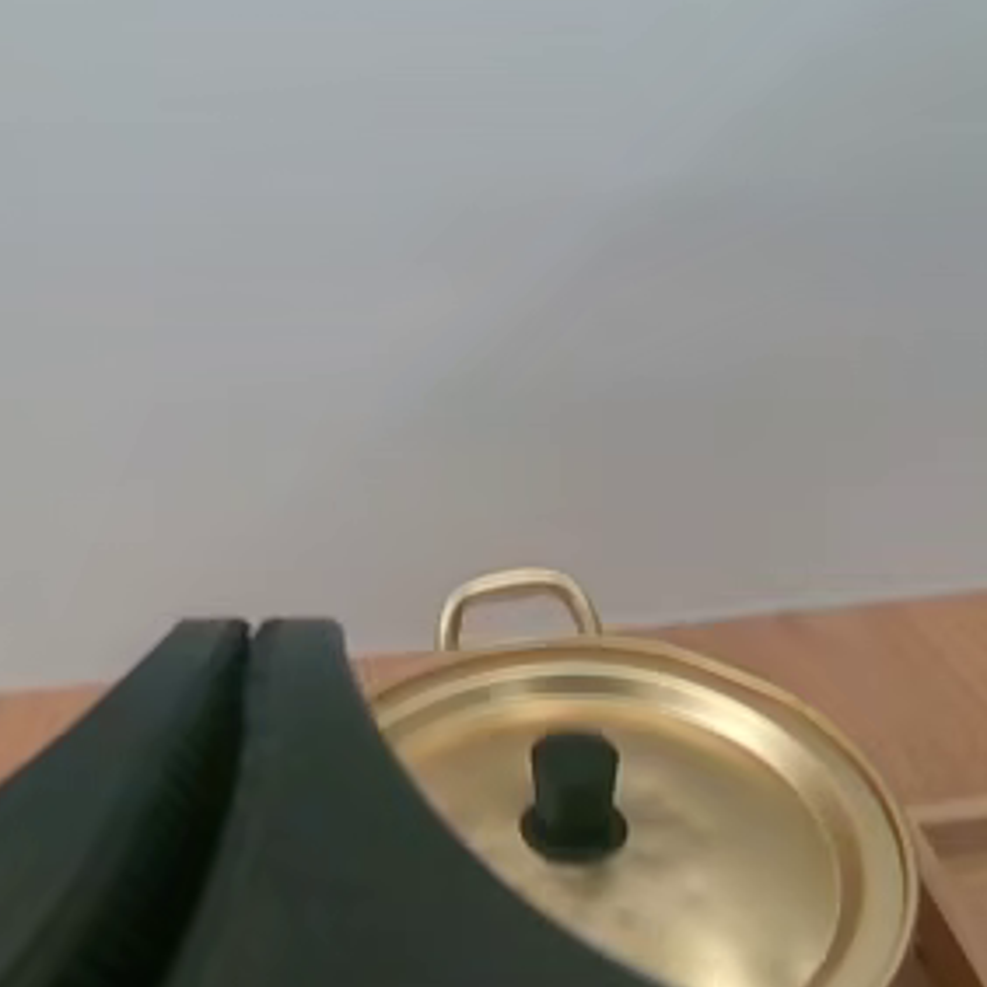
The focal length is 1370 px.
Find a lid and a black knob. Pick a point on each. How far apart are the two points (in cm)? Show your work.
Lid: at (663, 799), depth ≈ 36.6 cm
Black knob: at (575, 824), depth ≈ 34.7 cm
Offset in the image plane ≈ 2.6 cm
Depth offset = 36.6 - 34.7 = 1.9 cm
Straight-line distance = √(offset in the image plane² + depth offset²) = √(2.6² + 1.9²) = 3.2 cm
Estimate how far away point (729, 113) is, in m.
0.50
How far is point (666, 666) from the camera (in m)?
0.42
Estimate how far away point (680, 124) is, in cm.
49.6
